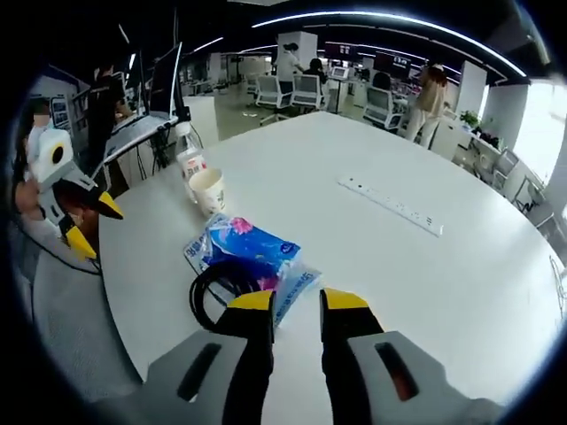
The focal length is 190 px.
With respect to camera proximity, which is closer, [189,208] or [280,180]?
[189,208]

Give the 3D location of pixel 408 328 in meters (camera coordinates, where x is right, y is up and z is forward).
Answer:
(0.172, -0.182, 0.190)

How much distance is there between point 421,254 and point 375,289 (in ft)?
0.434

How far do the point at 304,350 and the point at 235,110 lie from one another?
4.563 m

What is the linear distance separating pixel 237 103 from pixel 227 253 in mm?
5071

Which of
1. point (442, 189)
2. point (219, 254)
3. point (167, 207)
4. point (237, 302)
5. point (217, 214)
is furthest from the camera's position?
point (442, 189)

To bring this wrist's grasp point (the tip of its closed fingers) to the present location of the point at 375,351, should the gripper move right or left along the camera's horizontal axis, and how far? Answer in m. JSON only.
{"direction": "right", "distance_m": 0.017}

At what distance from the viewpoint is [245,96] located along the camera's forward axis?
4.354 metres

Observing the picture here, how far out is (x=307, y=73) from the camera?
2446mm

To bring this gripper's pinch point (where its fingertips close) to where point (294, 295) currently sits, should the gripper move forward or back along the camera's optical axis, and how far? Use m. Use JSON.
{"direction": "forward", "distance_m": 0.089}

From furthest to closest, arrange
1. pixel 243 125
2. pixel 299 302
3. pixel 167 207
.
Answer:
1. pixel 243 125
2. pixel 167 207
3. pixel 299 302

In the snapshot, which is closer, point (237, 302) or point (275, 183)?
point (237, 302)

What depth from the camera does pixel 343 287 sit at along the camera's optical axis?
0.834 ft

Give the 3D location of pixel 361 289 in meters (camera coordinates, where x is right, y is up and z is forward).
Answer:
(0.105, -0.127, 0.248)

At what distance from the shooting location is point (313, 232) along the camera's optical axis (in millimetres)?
332

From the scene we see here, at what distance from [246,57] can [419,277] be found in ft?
20.915

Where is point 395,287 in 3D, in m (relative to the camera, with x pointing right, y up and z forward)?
(0.165, -0.131, 0.246)

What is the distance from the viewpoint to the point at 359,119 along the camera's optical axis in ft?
12.078

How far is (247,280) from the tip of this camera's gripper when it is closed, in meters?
0.131

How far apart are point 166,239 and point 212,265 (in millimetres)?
137

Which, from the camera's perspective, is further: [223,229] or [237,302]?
[223,229]

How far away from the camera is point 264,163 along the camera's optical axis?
511 mm

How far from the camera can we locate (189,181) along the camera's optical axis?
304 mm

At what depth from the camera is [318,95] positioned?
239.6 cm

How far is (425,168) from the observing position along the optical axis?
21.68 inches

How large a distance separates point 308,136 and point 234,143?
27.7 centimetres

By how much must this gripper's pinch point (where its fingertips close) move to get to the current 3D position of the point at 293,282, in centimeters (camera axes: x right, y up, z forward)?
(-0.9, -4.9, 11.5)
